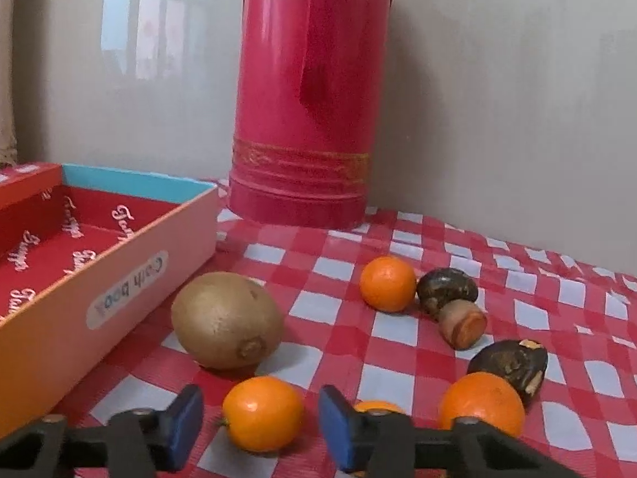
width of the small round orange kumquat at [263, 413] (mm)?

34 millimeters.

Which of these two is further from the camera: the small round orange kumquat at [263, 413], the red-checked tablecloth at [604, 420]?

The red-checked tablecloth.

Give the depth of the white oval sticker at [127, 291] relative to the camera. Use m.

0.216 meters.

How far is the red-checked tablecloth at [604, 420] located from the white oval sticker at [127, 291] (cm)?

30.4 centimeters.

